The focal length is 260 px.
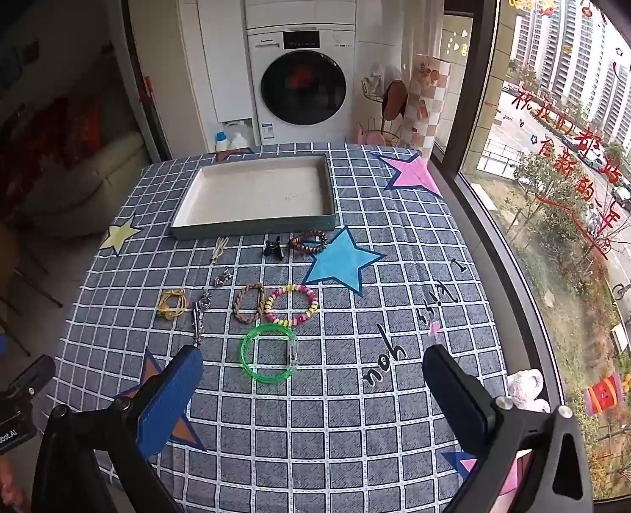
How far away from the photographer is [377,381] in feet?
0.937

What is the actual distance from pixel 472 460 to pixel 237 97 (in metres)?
1.817

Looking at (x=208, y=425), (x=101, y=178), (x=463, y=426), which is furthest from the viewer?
(x=101, y=178)

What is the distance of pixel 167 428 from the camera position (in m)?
0.066

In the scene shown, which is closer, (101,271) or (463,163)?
(101,271)

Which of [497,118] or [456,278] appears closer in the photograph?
[456,278]

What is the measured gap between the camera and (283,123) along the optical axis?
4.900ft

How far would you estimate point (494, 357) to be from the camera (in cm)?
29.1

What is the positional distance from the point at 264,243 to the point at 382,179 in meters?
0.295

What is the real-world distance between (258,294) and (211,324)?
8.2cm

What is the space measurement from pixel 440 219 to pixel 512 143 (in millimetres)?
1011

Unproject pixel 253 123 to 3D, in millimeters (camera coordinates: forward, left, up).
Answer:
(1503, 395, 868)

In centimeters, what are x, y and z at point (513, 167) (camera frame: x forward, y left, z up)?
(99.2, -100.8, 47.4)

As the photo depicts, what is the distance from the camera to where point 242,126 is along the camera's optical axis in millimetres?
1516

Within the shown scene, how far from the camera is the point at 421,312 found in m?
0.343

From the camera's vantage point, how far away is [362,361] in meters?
0.304

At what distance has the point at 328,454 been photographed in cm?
23.3

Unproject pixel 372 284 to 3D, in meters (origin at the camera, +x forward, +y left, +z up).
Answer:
(0.374, -0.083, -0.041)

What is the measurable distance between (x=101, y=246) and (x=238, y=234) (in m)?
0.347

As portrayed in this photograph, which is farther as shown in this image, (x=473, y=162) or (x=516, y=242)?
(x=473, y=162)

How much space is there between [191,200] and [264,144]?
4.200ft

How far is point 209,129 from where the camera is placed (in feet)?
4.335

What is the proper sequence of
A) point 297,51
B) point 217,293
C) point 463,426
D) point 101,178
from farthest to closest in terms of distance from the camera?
point 297,51 → point 101,178 → point 217,293 → point 463,426
